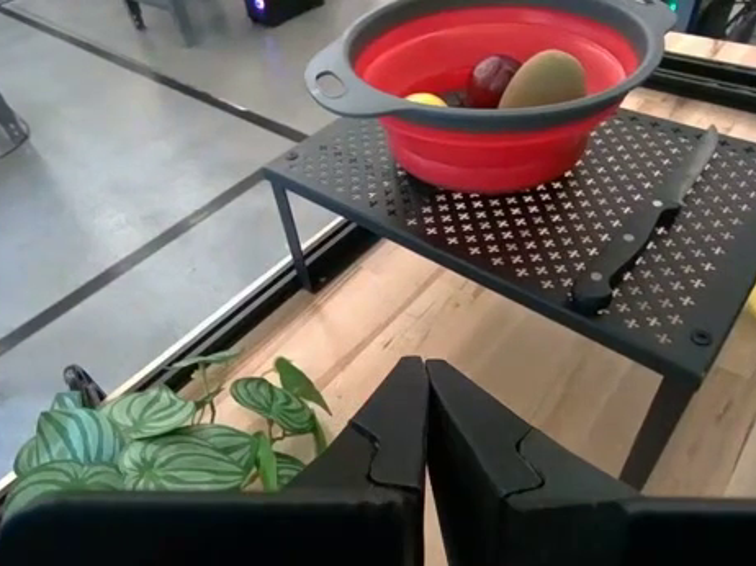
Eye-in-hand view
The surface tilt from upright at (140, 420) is 68°.
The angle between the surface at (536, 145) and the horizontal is 67°.
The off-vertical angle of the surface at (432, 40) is 32°.
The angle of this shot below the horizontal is 46°.
